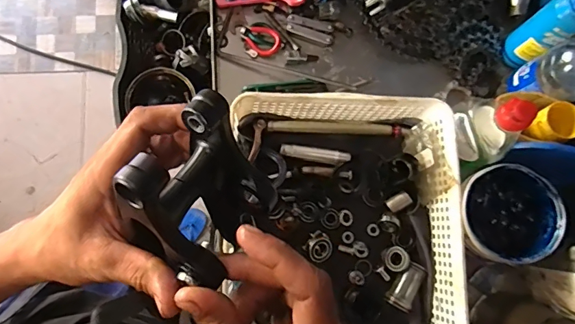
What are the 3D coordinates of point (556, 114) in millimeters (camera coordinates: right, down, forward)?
(291, -53, 499)

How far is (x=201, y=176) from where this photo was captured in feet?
0.866

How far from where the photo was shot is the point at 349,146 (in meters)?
0.536

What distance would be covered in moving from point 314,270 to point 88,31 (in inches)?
56.36

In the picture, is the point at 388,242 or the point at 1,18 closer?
the point at 388,242

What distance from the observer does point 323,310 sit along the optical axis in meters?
0.221

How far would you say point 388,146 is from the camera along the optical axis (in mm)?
555

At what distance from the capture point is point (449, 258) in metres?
0.487

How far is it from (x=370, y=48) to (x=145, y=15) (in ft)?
1.062

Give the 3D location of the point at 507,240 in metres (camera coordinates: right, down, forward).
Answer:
(0.254, 0.090, 0.532)

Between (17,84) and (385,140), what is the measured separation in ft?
4.298

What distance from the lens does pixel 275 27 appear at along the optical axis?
0.573 metres

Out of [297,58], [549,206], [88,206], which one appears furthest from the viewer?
[297,58]

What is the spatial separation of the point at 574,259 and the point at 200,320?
40.8 cm

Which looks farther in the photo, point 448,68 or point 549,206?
point 448,68

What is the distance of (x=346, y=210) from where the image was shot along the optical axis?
53.8 cm

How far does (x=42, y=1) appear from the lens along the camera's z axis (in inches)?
54.94

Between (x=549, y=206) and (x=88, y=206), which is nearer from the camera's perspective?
(x=88, y=206)

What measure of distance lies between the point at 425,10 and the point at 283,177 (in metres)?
0.285

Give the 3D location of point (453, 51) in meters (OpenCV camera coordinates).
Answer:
(0.210, -0.142, 0.572)

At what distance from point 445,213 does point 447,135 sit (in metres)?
0.086

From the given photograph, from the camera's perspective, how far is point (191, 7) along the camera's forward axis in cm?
65.4

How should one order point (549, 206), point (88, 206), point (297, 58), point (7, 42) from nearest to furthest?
point (88, 206), point (549, 206), point (297, 58), point (7, 42)
